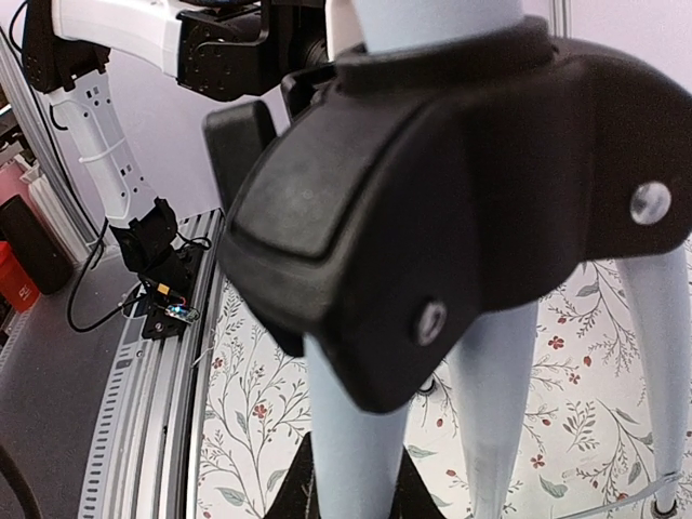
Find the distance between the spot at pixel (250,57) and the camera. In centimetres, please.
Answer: Depth: 19.5 cm.
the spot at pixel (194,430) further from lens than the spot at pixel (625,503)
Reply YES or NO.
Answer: YES.
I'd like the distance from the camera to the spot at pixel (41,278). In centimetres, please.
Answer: That's 59.0 cm.
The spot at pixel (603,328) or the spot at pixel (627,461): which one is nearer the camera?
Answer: Going with the spot at pixel (627,461).
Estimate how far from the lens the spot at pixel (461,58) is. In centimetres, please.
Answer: 3.2 cm, roughly.
